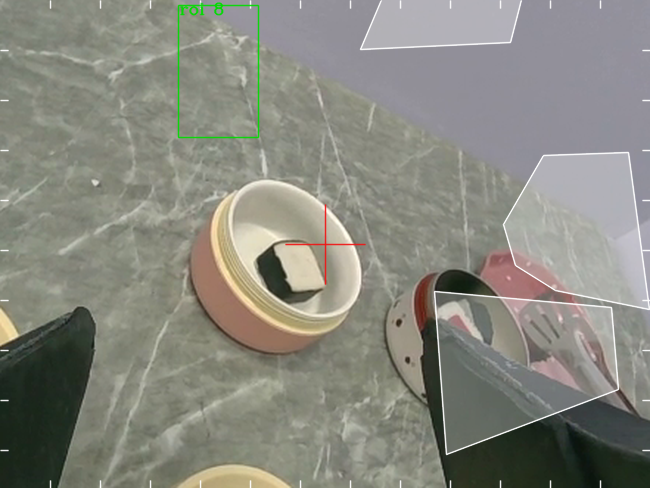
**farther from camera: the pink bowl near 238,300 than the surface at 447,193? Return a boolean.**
false

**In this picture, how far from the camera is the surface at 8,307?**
30.3 centimeters

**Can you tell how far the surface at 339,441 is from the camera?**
39.5 centimeters

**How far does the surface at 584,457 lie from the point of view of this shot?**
7.2 centimeters

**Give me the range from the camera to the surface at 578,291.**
76.7 centimeters

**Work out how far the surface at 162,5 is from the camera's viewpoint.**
55.2 centimeters

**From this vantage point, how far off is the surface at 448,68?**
69.0 centimeters

